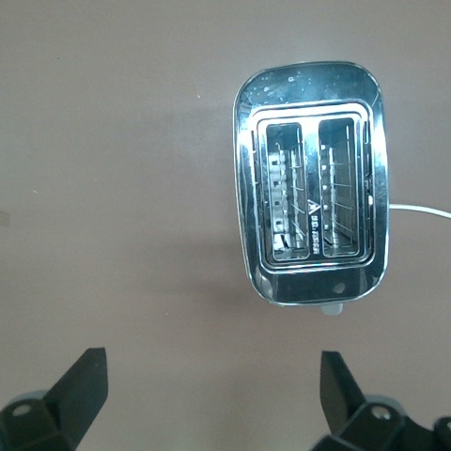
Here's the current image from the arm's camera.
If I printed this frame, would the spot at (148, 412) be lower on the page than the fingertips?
yes
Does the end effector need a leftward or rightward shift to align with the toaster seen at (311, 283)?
right
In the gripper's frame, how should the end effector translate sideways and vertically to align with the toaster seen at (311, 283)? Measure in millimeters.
right 88, down 26
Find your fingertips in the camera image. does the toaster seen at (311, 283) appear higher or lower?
higher
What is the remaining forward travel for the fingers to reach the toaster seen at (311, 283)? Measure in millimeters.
221
